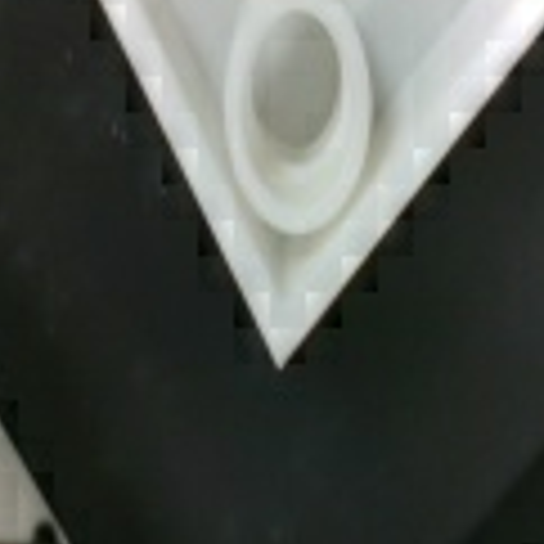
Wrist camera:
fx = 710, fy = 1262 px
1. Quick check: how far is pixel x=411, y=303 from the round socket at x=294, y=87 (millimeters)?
Around 47 mm
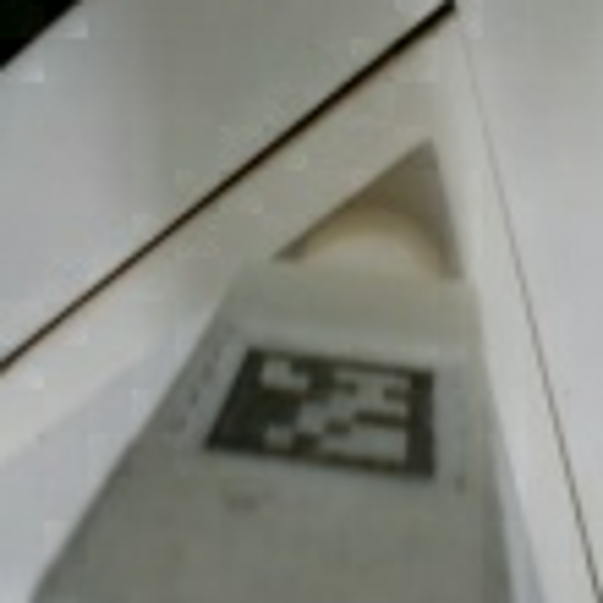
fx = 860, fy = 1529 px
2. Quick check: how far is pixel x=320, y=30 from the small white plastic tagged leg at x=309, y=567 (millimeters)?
Around 58 mm
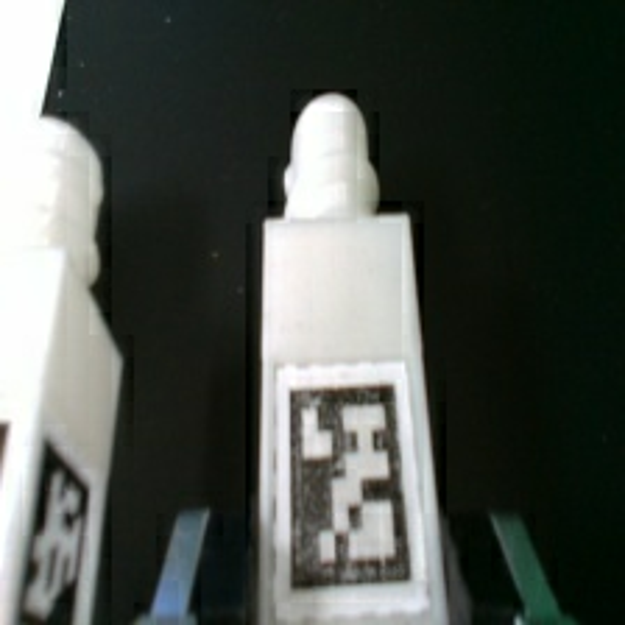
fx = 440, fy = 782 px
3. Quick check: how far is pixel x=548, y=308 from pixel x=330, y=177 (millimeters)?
Around 68 mm
